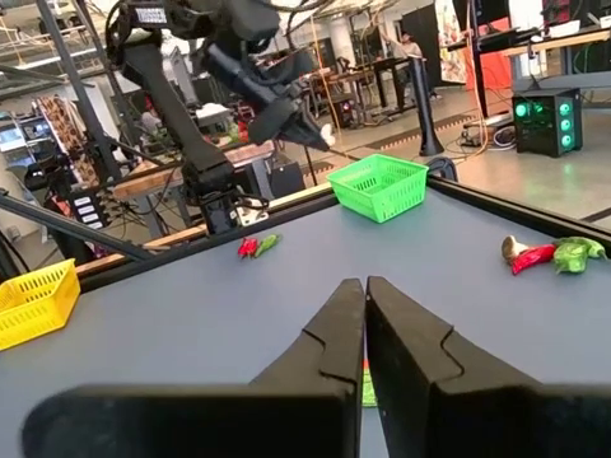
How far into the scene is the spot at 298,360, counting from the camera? About 64 mm
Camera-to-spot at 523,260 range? About 416 mm
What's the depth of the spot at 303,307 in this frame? About 498 mm
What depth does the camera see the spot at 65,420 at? About 36 mm
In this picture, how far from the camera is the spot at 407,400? About 69 mm
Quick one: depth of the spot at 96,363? About 524 mm
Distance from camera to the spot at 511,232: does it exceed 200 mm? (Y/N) Y
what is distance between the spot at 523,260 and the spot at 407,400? About 405 mm
